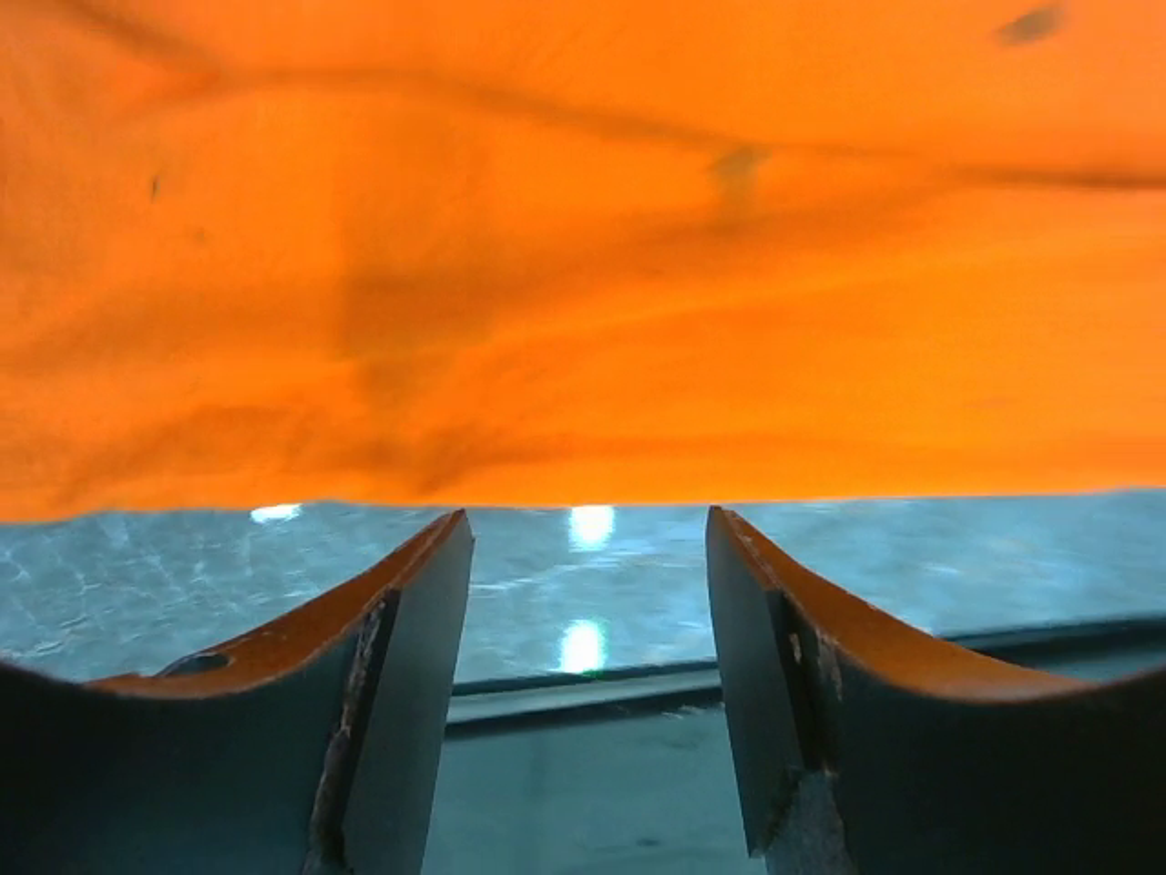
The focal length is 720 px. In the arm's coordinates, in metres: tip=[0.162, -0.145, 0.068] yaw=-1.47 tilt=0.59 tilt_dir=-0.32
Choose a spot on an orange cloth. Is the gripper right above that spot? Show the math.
Orange cloth: pixel (367, 250)
Going straight down, the gripper lands at: (536, 440)
Gap right in the image: about -0.039 m
Gap up in the image: about 0.053 m
Image right, in the arm's axes = (cos(yaw), sin(yaw)) = (cos(-1.47), sin(-1.47)) = (0.101, -0.995)
Image up, in the arm's axes = (-sin(yaw), cos(yaw)) = (0.995, 0.101)
Move = gap right * image right + gap up * image up = -0.039 * (0.101, -0.995) + 0.053 * (0.995, 0.101) = (0.049, 0.044) m
Goal = tip + move = (0.162, -0.145) + (0.049, 0.044) = (0.211, -0.101) m
Distance to move = sqrt(0.049^2 + 0.044^2) = 0.066 m
Lined up (within 0.02 m)? 0.066 >= 0.02, so no
